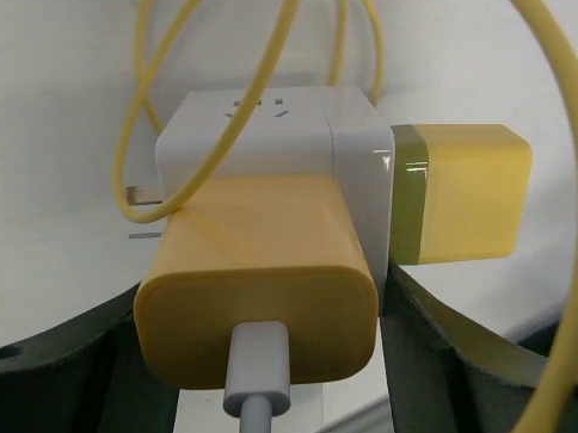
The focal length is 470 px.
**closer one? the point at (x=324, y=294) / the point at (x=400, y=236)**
The point at (x=324, y=294).

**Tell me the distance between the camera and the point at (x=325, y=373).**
9.0 cm.

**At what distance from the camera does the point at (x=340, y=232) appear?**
9.3 cm.

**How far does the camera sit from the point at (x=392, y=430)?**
38.2 cm.

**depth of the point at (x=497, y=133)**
13.9 cm.

